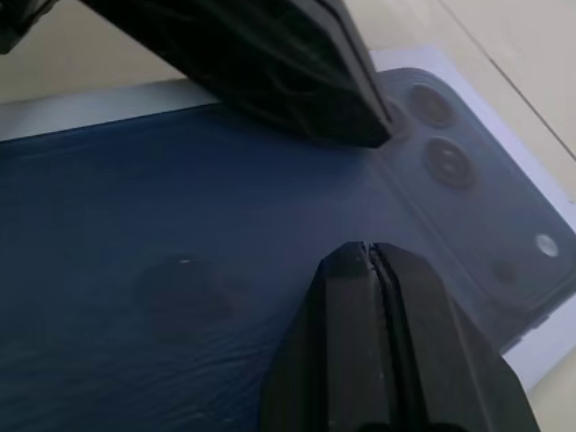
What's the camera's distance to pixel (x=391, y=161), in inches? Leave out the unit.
5.0
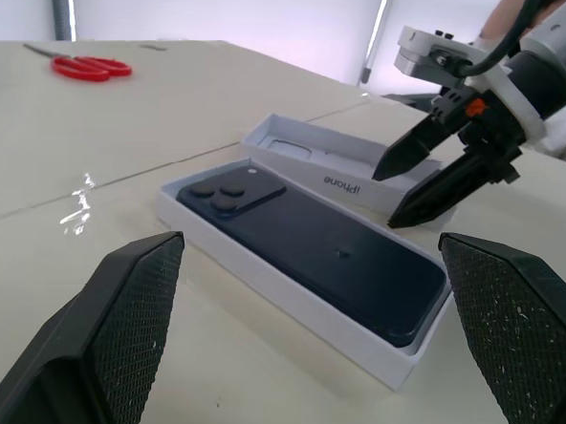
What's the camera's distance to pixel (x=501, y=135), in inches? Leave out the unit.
9.2
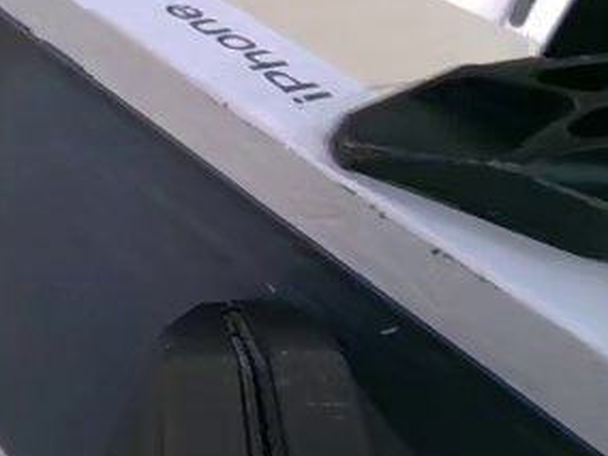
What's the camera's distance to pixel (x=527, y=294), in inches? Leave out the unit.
3.4
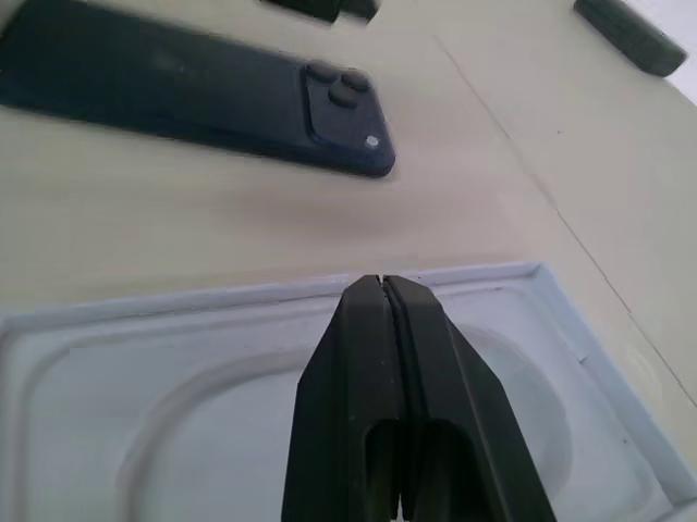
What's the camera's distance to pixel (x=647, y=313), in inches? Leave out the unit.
9.7
